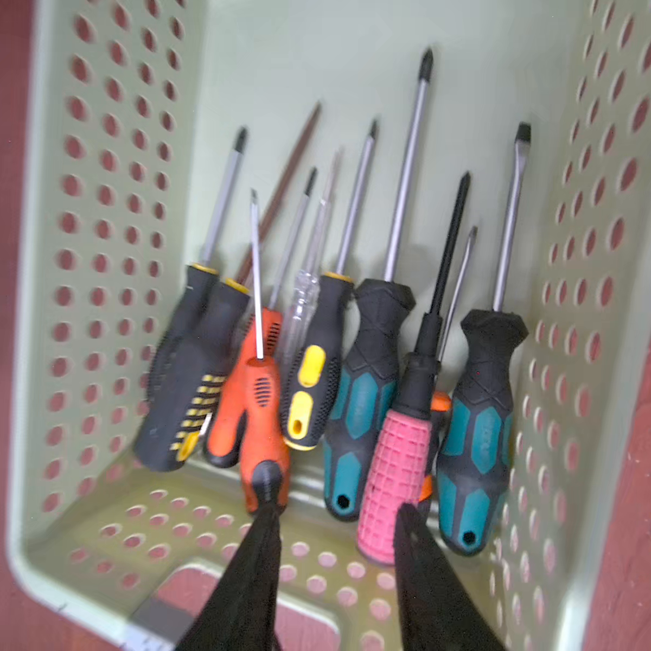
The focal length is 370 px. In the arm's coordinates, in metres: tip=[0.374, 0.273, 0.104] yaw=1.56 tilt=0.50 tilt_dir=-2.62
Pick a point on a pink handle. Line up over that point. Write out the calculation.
Pink handle: at (392, 473)
Where the gripper would land: (385, 449)
Gap right in the picture ≈ 0.003 m
Gap up in the picture ≈ -0.008 m
Picture right, in the arm's axes = (cos(yaw), sin(yaw)) = (cos(1.56), sin(1.56)) = (0.011, 1.000)
Picture up, in the arm's axes = (-sin(yaw), cos(yaw)) = (-1.000, 0.011)
Move = gap right × picture right + gap up × picture up = 0.003 × (0.011, 1.000) + (-0.008) × (-1.000, 0.011) = (0.008, 0.003) m
Goal = tip + move = (0.374, 0.273) + (0.008, 0.003) = (0.382, 0.276) m
Distance to move = √(0.008² + 0.003²) = 0.009 m
Lined up before moving (within 0.02 m)? 0.009 < 0.02, so yes
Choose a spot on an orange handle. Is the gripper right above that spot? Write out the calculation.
Orange handle: at (256, 406)
Where the gripper would land: (385, 449)
Gap right in the picture ≈ -0.065 m
Gap up in the picture ≈ 0.009 m
Picture right, in the arm's axes = (cos(yaw), sin(yaw)) = (cos(1.56), sin(1.56)) = (0.011, 1.000)
Picture up, in the arm's axes = (-sin(yaw), cos(yaw)) = (-1.000, 0.011)
Move = gap right × picture right + gap up × picture up = -0.065 × (0.011, 1.000) + 0.009 × (-1.000, 0.011) = (-0.010, -0.065) m
Goal = tip + move = (0.374, 0.273) + (-0.010, -0.065) = (0.364, 0.208) m
Distance to move = √((-0.010)² + (-0.065)²) = 0.066 m
Lined up (within 0.02 m)? 0.066 ≥ 0.02, so no
